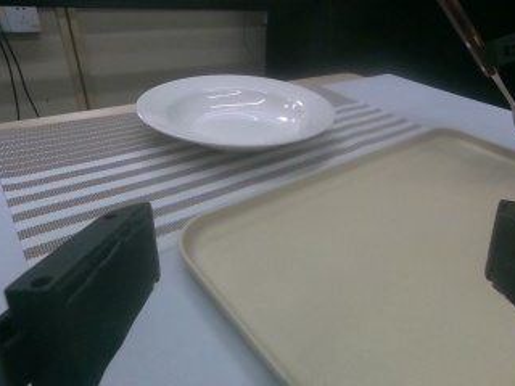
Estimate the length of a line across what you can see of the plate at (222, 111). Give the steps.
Physical size: about 20.4 cm
Edges: (137, 113), (333, 113)
Size in the image = 333 - 137 = 196 px
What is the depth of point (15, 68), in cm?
117.9
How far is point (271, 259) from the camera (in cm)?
23.2
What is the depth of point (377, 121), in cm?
47.6
